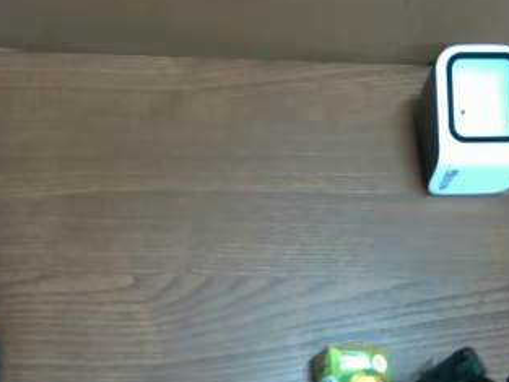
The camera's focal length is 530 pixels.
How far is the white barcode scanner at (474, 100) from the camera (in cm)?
49.5
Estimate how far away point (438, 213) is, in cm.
52.8
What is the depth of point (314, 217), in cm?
51.8
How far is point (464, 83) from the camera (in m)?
0.49
